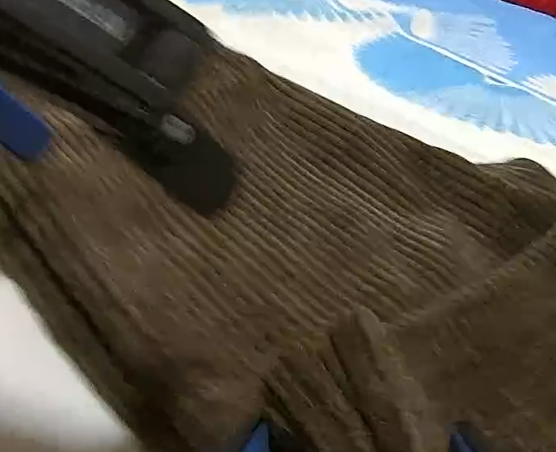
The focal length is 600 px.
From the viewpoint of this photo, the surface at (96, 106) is 12.1 cm away.
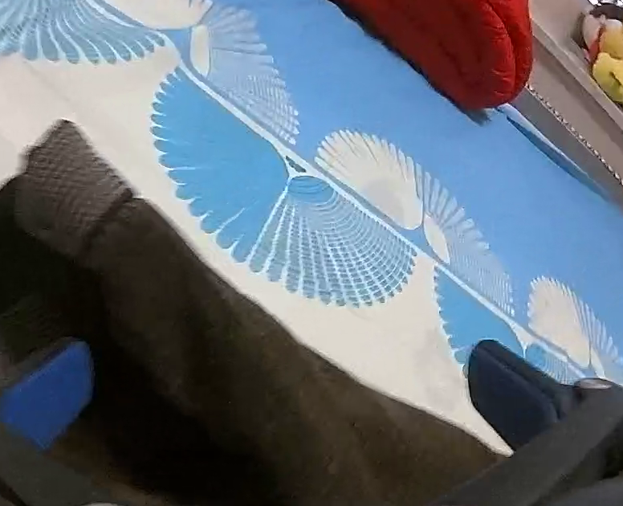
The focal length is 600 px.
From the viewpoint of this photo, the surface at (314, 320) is 43.5 cm away.
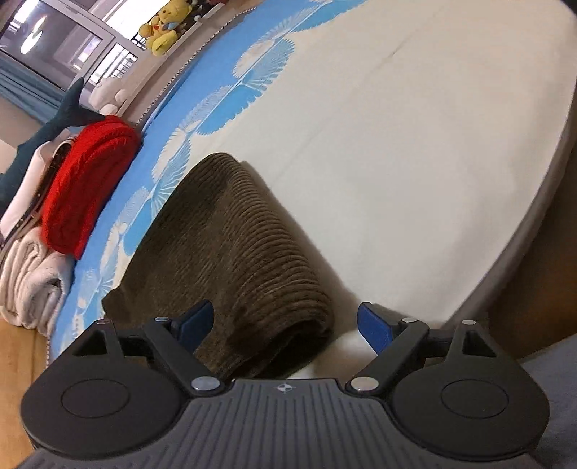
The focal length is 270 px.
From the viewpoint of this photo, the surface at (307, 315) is 13.2 cm away.
